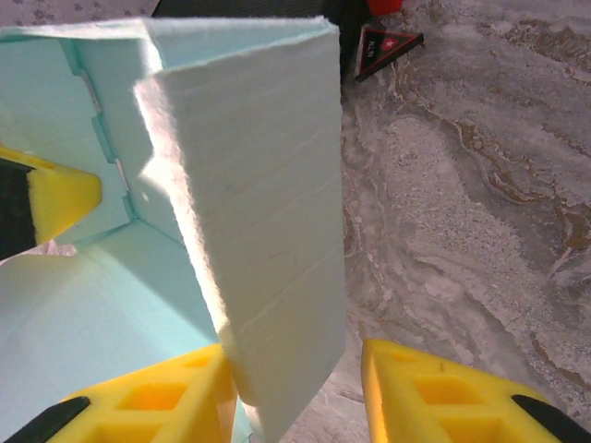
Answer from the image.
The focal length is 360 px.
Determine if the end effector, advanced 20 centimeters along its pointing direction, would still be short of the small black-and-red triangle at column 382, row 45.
yes
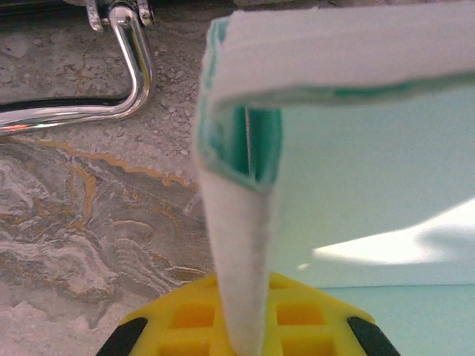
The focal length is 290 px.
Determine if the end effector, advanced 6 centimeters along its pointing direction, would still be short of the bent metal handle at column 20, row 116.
no
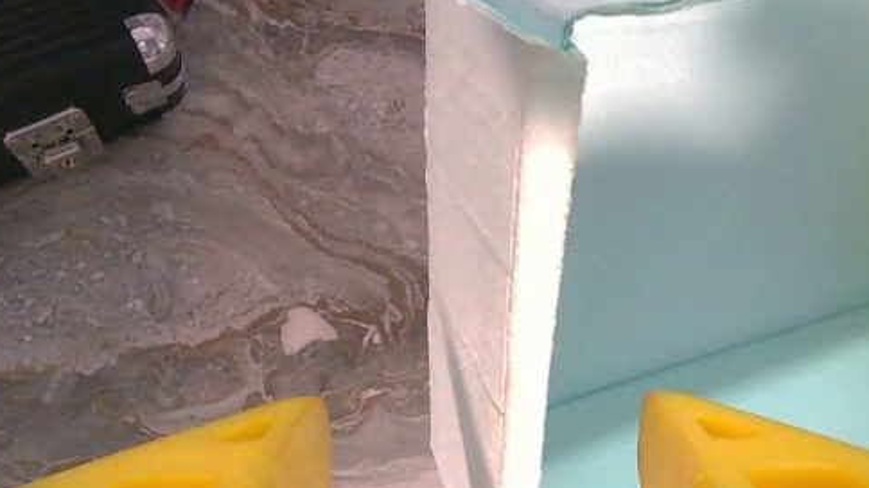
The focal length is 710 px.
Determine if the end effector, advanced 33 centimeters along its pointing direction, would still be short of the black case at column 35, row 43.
no
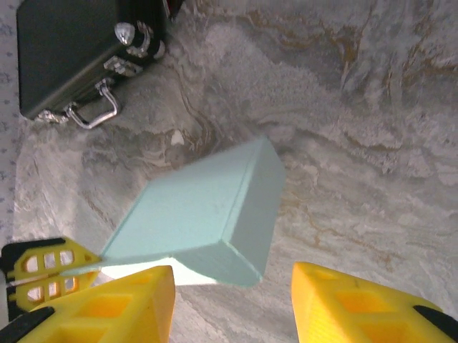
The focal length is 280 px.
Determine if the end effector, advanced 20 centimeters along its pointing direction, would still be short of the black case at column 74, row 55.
yes
